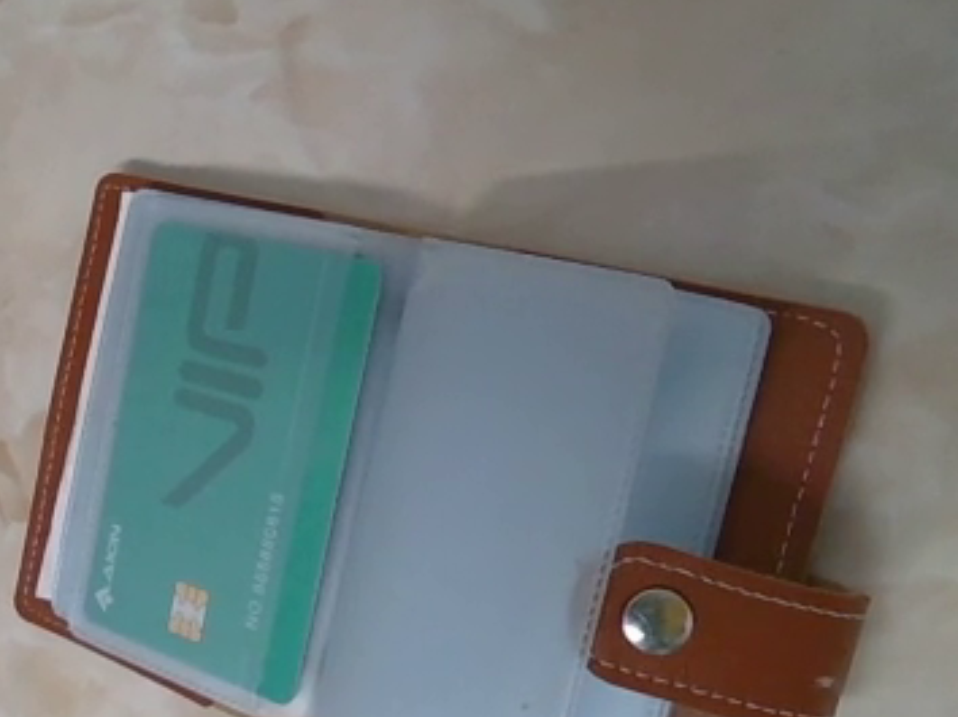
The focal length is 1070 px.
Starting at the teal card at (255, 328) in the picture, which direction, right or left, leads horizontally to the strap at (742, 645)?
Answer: Right.
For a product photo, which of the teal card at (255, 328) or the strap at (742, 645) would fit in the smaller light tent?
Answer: The strap.
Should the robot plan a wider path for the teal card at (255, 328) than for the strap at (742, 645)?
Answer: Yes.
